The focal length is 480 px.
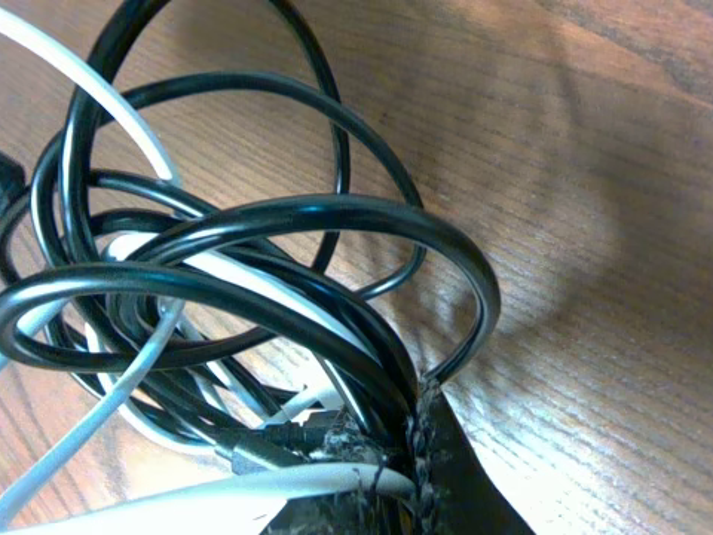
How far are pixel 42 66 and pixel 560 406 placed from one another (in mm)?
315

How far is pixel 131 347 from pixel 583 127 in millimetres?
133

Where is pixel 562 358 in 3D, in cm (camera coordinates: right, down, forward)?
(6.1, 2.7, 13.8)

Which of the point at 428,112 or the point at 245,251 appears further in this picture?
the point at 428,112

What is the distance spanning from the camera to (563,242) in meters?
0.14

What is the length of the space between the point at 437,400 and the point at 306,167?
126mm

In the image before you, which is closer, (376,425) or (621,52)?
(376,425)

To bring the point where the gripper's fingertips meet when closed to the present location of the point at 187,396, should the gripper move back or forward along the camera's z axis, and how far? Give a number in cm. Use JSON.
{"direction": "forward", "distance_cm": 2.2}

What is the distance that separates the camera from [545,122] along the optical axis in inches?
5.69

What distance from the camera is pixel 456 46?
16.0 cm

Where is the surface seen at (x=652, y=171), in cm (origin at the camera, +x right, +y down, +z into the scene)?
(8.3, -2.7, 13.0)

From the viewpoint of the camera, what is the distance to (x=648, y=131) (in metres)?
0.13

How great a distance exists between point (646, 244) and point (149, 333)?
0.13m

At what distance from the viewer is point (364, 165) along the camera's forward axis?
0.17m

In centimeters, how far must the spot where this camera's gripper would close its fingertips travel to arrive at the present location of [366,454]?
2.7

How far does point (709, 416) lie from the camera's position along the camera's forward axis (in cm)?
12.0

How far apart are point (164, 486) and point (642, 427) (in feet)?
0.62

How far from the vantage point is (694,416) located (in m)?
0.12

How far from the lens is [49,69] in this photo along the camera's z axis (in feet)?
0.90

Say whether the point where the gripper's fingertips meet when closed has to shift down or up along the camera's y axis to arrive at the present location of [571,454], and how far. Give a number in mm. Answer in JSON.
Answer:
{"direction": "down", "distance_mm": 19}

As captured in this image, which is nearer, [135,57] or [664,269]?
[664,269]

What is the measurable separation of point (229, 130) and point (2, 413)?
0.21 m

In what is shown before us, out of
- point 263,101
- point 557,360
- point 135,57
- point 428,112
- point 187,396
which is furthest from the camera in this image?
point 135,57

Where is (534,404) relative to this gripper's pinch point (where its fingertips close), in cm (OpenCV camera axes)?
(4.8, 0.7, 4.7)

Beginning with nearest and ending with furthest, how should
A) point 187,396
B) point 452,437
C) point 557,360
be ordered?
point 452,437
point 187,396
point 557,360

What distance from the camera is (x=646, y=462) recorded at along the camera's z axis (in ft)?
0.41

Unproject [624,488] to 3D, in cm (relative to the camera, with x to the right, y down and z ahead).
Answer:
(7.4, 6.1, 12.8)
